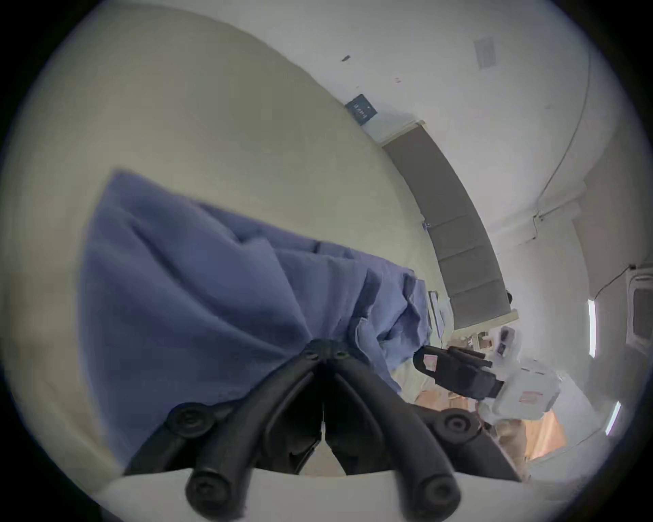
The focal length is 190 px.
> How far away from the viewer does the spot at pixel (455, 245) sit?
~757 millimeters
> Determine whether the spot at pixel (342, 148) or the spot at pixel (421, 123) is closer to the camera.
The spot at pixel (342, 148)
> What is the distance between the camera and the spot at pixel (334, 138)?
~379 millimeters
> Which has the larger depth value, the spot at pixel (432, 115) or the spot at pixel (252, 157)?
The spot at pixel (432, 115)
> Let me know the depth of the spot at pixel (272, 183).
~181 millimeters
